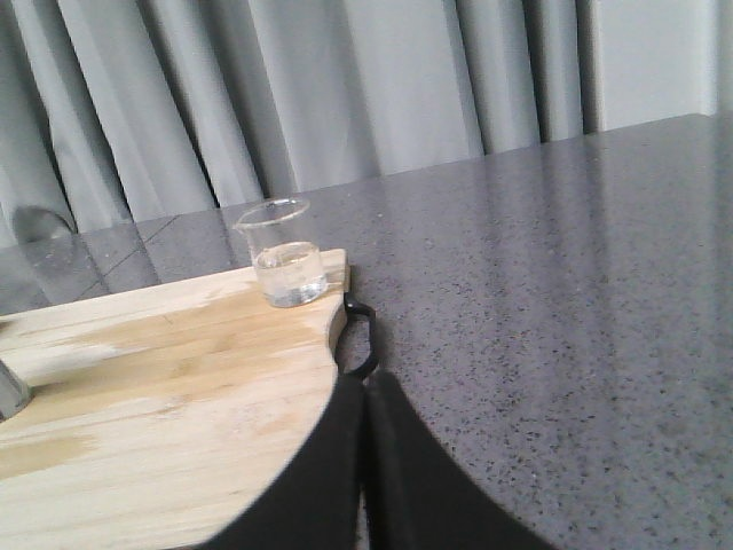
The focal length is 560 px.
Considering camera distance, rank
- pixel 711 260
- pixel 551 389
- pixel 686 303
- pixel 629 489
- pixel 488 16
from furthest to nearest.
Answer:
pixel 488 16 > pixel 711 260 > pixel 686 303 > pixel 551 389 > pixel 629 489

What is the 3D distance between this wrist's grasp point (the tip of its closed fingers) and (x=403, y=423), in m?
0.026

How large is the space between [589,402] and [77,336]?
1.111 feet

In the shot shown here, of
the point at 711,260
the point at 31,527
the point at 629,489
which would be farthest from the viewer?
the point at 711,260

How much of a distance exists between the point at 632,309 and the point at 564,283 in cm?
5.2

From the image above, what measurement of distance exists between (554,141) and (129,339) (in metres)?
0.555

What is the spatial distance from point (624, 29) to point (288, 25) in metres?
0.395

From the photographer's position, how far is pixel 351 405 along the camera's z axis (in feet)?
0.322

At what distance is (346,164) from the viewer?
2.430 feet

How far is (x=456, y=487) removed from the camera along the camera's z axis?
0.245 feet

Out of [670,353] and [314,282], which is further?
[314,282]

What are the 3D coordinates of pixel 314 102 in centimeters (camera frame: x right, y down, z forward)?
(-7.1, -20.2, 70.8)

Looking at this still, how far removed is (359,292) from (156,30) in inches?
20.04

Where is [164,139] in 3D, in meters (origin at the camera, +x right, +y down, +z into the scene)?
(-0.270, -0.162, 0.737)

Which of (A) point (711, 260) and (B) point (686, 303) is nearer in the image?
(B) point (686, 303)

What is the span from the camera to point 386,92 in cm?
70.6

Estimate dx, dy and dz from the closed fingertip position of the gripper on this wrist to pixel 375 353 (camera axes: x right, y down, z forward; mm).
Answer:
(2, 18, 191)

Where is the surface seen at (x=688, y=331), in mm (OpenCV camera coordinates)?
(158, 34, 280)

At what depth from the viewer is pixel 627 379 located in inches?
10.09

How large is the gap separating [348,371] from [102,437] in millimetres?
125

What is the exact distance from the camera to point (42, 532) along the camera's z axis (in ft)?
0.712

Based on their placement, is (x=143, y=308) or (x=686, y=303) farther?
(x=143, y=308)

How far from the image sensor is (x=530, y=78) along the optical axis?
69.9 centimetres

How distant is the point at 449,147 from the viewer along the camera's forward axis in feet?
2.364

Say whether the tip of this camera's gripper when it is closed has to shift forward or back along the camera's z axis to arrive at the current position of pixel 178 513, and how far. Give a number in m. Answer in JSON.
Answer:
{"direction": "forward", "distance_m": 0.093}

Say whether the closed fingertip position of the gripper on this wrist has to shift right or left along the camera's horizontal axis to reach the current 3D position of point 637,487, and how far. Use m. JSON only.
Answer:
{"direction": "right", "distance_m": 0.094}

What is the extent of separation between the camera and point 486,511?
69 millimetres
